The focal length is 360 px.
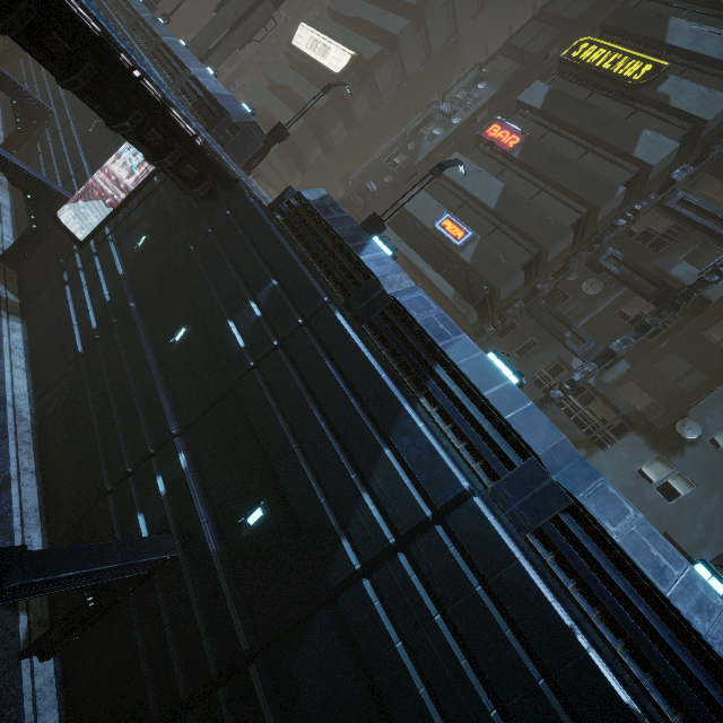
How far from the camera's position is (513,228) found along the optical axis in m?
19.2

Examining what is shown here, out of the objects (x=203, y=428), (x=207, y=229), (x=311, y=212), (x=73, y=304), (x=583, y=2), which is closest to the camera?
(x=203, y=428)

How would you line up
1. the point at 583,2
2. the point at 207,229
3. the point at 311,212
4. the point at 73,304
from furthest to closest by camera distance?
the point at 583,2 → the point at 73,304 → the point at 207,229 → the point at 311,212

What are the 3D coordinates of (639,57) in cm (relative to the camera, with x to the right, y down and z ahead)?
(1456, -1592, 1891)

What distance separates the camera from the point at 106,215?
56.0 feet

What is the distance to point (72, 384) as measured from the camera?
13383mm

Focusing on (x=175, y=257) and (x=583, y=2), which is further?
(x=583, y=2)

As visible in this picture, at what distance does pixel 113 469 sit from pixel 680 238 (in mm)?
26763

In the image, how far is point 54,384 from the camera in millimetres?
14328

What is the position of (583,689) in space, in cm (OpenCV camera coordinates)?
(343, 507, 559)

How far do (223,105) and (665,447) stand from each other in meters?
25.2

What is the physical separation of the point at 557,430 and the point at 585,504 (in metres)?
1.53

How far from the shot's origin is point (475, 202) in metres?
20.7

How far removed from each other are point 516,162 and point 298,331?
59.3 ft

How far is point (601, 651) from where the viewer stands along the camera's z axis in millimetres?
5953

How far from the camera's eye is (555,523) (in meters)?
6.93

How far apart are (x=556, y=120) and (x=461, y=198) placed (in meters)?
6.37

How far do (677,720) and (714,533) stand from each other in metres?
13.3

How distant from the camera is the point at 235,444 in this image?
390 inches

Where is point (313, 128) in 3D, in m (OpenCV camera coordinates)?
(-4.43, -21.54, 33.38)

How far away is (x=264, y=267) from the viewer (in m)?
11.4

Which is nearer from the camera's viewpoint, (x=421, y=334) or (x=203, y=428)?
(x=421, y=334)

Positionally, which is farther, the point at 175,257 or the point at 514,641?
the point at 175,257
